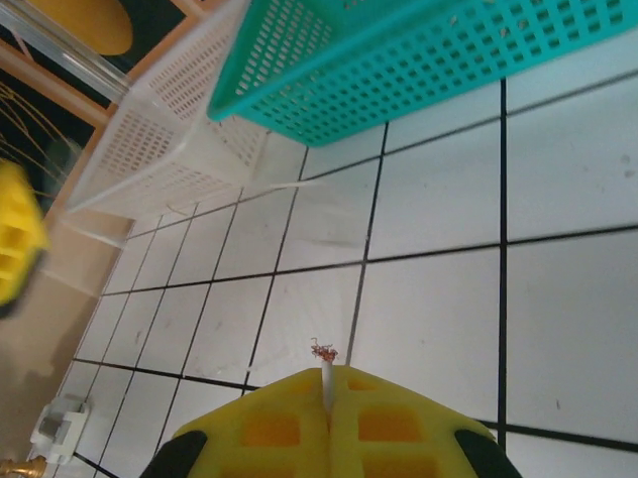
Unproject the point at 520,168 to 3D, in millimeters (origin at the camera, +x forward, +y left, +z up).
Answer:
(249, -126, 44)

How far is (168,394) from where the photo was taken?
385 millimetres

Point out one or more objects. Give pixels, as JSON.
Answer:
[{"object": "whitish-grey cable", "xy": [324, 369]}]

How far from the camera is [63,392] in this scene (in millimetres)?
553

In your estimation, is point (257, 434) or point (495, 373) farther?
point (495, 373)

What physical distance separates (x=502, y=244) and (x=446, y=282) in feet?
0.130

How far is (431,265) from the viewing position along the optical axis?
0.851ft

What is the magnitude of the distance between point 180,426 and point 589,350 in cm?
32.2

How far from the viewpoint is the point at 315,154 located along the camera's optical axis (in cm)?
40.8

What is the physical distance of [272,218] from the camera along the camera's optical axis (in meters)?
0.407

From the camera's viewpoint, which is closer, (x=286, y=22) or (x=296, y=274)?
(x=296, y=274)

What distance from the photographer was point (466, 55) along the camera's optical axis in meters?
0.266

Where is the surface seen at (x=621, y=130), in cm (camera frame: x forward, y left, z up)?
(21.9, -16.7, 6.0)

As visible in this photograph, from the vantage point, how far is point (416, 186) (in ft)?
0.984

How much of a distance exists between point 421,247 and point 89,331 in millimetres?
540

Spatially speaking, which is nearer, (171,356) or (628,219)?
(628,219)

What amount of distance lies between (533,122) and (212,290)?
0.326m

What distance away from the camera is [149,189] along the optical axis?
46.7cm
